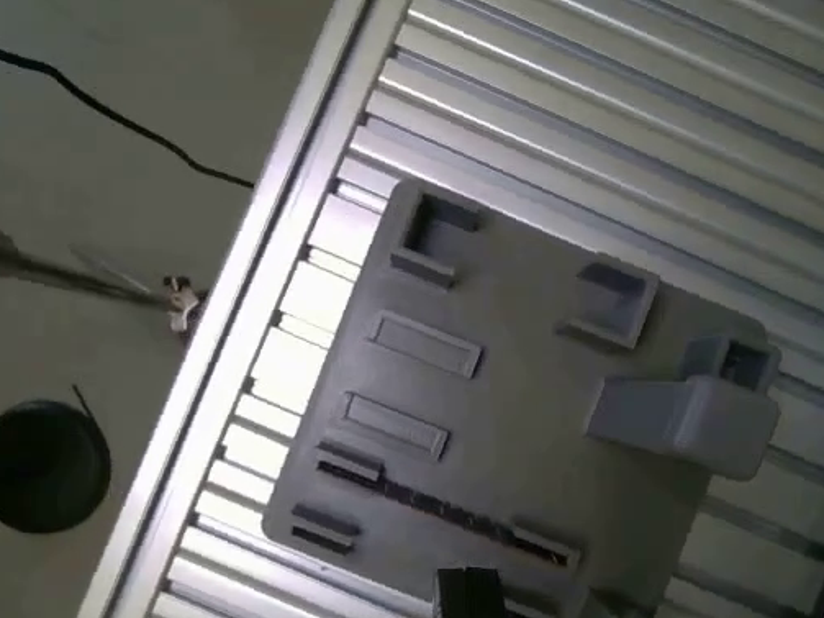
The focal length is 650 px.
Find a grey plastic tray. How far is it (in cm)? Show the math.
Location: (441, 453)
Edges: (330, 354), (698, 501)
Apparent size = √((698 - 330)² + (501 - 354)²) = 396 px
Actual size ≈ 21.4 cm
Depth = focal length × actual size / apparent size = 650 × 21.4 / 396 = 35.1 cm
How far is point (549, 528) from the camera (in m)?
0.346
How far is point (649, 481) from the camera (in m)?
0.348
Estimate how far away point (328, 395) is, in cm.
34.3
